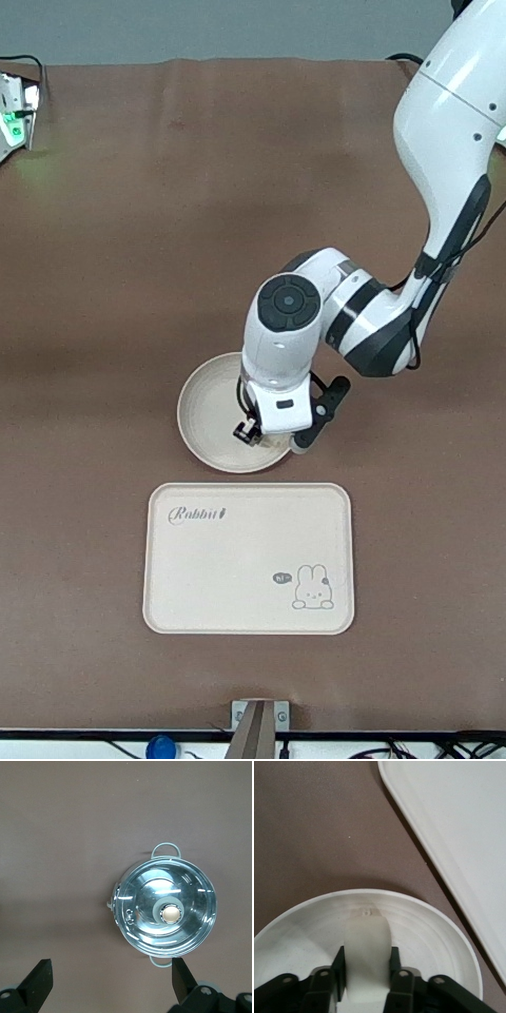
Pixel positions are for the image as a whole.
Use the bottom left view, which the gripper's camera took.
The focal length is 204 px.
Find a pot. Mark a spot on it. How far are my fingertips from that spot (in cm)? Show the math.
Where the fingertips would meet: at (112, 961), depth ≈ 16.4 cm
Pot: at (166, 914), depth ≈ 43.5 cm
Forward = object depth − fingertip depth = 43.5 − 16.4 = 27.1 cm
Right of the fingertips ≈ 9.8 cm
Down from the fingertips ≈ -0.4 cm
Total distance = √(forward² + right² + down²) = √(27.1² + 9.8² + (-0.4)²) = 28.8 cm
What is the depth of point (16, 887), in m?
0.606
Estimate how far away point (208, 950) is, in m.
0.630
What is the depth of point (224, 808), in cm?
58.8
